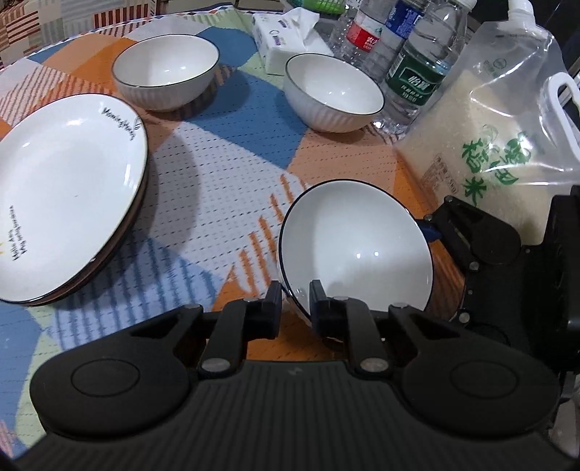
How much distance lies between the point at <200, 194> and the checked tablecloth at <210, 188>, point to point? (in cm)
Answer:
1.1 cm.
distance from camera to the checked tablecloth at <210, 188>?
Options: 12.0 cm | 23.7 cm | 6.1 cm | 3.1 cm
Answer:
23.7 cm
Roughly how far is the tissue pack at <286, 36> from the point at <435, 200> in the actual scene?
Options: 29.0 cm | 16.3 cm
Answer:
29.0 cm
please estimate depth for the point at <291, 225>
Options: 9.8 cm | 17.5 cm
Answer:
17.5 cm
